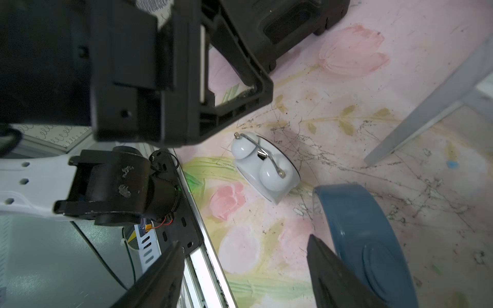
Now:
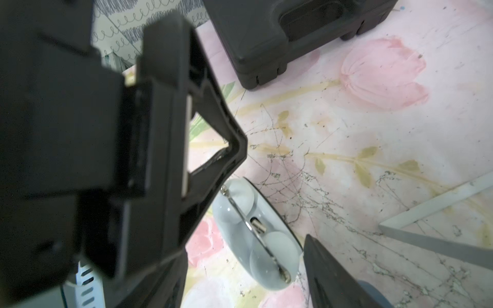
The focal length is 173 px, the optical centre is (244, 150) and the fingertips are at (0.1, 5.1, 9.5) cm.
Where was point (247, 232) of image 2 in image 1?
[257, 158]
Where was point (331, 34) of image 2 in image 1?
[304, 32]
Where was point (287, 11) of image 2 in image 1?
[269, 24]
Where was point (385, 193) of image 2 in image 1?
[366, 136]
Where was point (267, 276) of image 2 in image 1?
[269, 176]
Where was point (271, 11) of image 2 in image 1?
[257, 26]
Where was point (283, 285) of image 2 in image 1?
[282, 181]
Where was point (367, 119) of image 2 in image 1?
[344, 87]
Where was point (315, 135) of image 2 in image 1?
[305, 107]
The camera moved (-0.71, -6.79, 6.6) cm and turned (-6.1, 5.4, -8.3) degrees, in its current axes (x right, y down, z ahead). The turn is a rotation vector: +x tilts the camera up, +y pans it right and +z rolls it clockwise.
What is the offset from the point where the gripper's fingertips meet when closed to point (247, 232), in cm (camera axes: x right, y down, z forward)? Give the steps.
In image 1: (257, 158)
Lens distortion: small
With the camera's turn undone = (257, 158) rotated by (6.1, -5.4, 8.3) degrees = (241, 140)
Parallax in y = 140 - 232 = -92 px
Pixels from centre = 140 - 150 = -10 px
Depth = (focal length × move down - pixels from centre × move ahead) / parallax = (173 × (-6.79) - (-10) × 6.6) / (-92) = (-1174.67 - (-66)) / (-92) = -1108.67 / (-92) = 12.1 cm
Right of the camera ≈ 0.3 cm
Down from the camera ≈ 5.3 cm
Offset = (right, down, depth) - fingertips = (0.3, 5.3, 12.1) - (0.1, 5.1, 9.5) = (0.2, 0.2, 2.6) cm
Would closing now pinch that exact spot? no
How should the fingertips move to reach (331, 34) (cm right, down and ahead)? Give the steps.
In image 1: (304, 32)
Lens distortion: small, but non-square pixels can throw off triangulation
Depth by eye ≈ 22.5 cm
Right of the camera ≈ 11.5 cm
Down from the camera ≈ -14.2 cm
Offset = (right, down, depth) - fingertips = (11.5, -14.2, 22.5) - (0.1, 5.1, 9.5) = (11.4, -19.3, 13.0) cm
Would closing now pinch that exact spot? no
